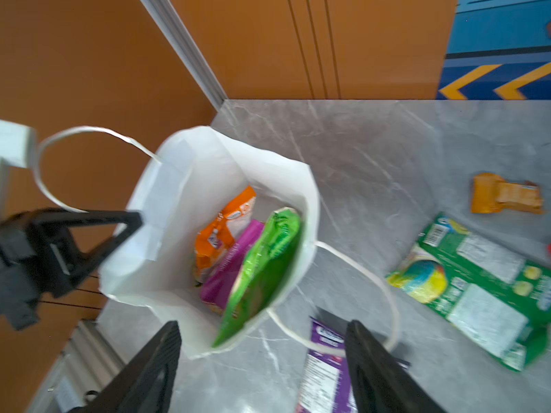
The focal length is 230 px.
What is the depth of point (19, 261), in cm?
16.4
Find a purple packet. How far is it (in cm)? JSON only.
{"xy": [215, 290], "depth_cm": 32.8}
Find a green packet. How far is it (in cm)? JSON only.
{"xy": [500, 296], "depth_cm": 29.0}
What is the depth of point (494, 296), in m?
0.292
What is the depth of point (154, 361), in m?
0.073
